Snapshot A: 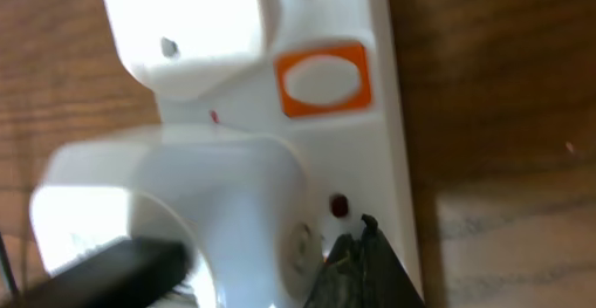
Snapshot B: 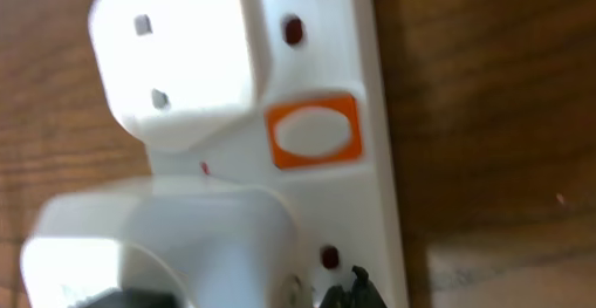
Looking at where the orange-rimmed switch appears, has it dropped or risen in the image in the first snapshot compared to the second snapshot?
risen
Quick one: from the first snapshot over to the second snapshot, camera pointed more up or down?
up
